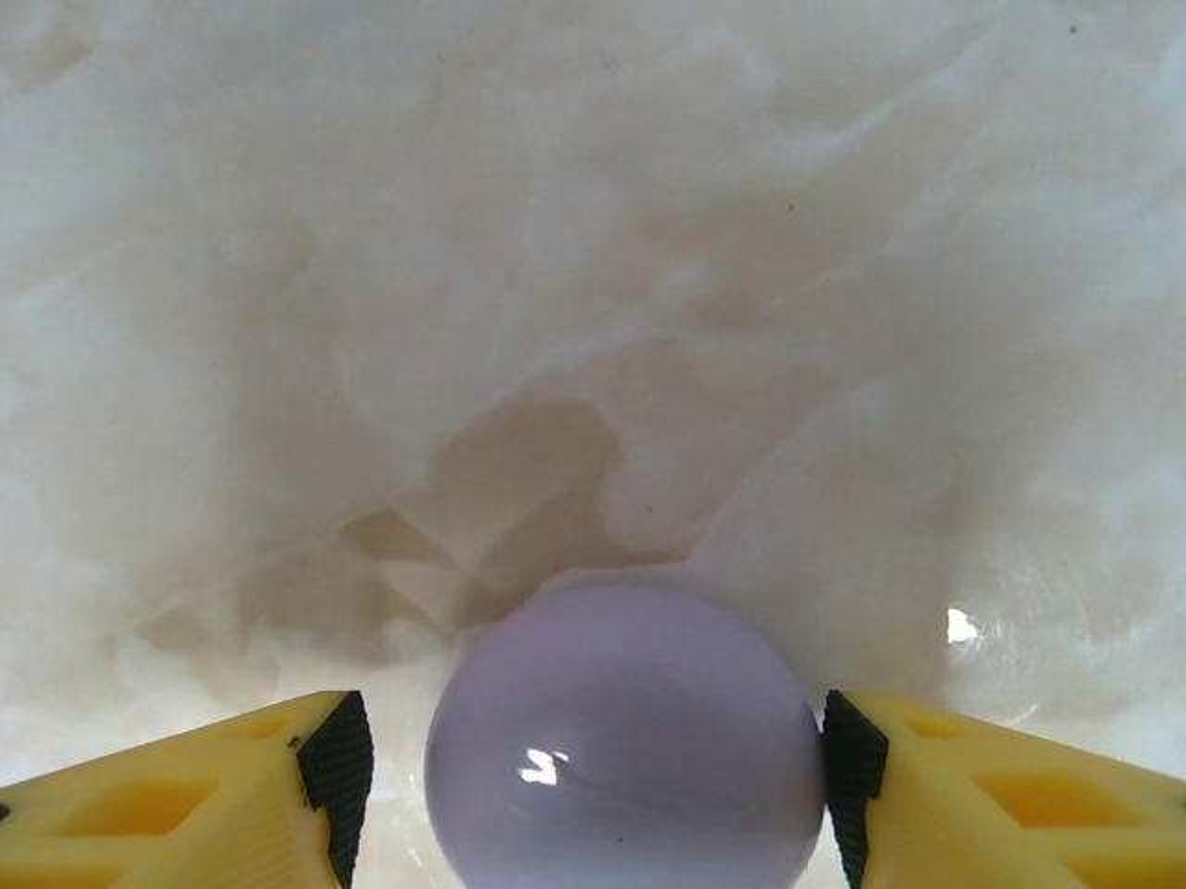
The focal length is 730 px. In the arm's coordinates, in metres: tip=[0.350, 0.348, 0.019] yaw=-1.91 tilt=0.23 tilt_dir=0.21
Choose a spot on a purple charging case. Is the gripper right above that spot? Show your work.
Purple charging case: at (625, 741)
Going straight down, the gripper lands at: (598, 727)
Error right in the picture ~ 0.004 m
Error up in the picture ~ 0.010 m
Picture right, in the arm's axes = (cos(yaw), sin(yaw)) = (cos(-1.91), sin(-1.91)) = (-0.333, -0.943)
Picture up, in the arm's axes = (-sin(yaw), cos(yaw)) = (0.943, -0.333)
Move = error right * picture right + error up * picture up = 0.004 * (-0.333, -0.943) + 0.010 * (0.943, -0.333) = (0.008, -0.007) m
Goal = tip + move = (0.350, 0.348) + (0.008, -0.007) = (0.358, 0.341) m
Distance to move = sqrt(0.008**2 + (-0.007)**2) = 0.011 m
Lined up (within 0.02 m)? 0.011 < 0.02, so yes
